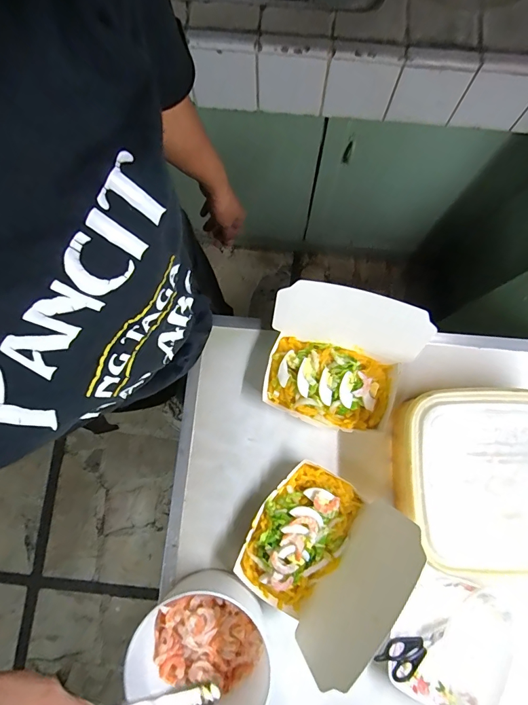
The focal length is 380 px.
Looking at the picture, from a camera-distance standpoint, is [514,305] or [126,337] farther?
[514,305]

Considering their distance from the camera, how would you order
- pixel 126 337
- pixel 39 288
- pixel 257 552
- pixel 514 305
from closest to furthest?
1. pixel 39 288
2. pixel 126 337
3. pixel 257 552
4. pixel 514 305

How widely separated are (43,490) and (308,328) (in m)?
1.15

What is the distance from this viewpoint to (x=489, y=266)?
1.07 m

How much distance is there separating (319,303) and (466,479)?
276 mm

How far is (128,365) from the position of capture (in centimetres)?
31.0

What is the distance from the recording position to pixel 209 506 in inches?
21.66

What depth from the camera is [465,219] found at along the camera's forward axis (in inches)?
39.27

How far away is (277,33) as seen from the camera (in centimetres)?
60.7

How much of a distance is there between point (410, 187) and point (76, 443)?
1279 millimetres

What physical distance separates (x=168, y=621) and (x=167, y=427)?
0.79 metres

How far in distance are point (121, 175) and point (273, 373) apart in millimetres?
377

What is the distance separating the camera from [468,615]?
1.653 feet

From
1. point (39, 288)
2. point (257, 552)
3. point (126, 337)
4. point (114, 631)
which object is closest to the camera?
point (39, 288)

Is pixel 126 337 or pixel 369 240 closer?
pixel 126 337

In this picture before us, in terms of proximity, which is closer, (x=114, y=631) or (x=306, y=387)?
(x=306, y=387)

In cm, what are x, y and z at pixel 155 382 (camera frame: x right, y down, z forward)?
(-13.0, 3.6, 45.5)

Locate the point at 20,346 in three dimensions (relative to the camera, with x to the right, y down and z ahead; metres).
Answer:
(-0.140, -0.004, 0.219)

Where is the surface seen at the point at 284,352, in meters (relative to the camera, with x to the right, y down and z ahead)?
(0.029, 0.000, 0.552)

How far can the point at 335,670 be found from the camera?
0.41 m

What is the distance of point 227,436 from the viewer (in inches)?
22.50

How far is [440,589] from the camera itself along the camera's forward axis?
50.9cm

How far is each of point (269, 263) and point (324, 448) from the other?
976 millimetres
